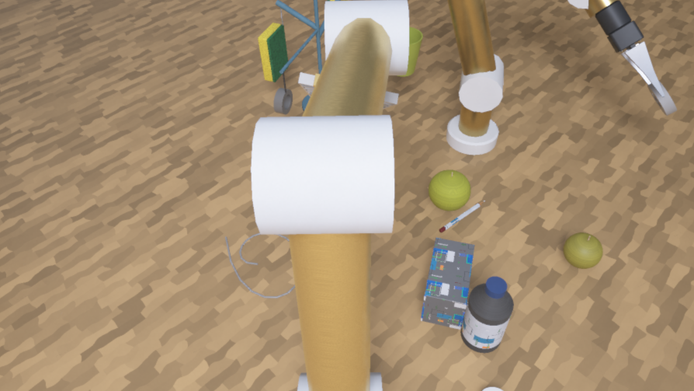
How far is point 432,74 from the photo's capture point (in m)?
1.382

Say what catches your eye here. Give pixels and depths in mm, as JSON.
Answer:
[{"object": "bottle", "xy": [487, 315], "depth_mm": 771}, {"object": "sponge", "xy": [273, 51], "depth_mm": 1165}]

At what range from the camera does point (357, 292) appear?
424 mm

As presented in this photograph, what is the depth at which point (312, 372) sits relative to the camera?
1.643 feet

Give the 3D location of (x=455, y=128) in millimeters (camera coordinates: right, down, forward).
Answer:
(240, -148, 1173)

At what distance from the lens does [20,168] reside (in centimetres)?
117.0

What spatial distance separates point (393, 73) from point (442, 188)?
0.434m

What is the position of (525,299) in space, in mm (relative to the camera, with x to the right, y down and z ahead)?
(306, 179, 908)

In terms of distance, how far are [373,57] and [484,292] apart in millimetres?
428

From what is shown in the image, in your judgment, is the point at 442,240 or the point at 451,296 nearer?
the point at 451,296

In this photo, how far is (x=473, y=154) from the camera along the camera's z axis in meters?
1.157

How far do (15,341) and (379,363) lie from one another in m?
0.604

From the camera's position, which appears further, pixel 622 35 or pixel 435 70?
pixel 435 70

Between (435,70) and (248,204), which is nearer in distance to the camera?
(248,204)

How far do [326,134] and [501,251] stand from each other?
2.347ft

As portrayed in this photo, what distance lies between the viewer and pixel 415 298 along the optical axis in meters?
0.914

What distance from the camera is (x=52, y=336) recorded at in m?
0.882

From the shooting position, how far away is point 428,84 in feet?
4.432
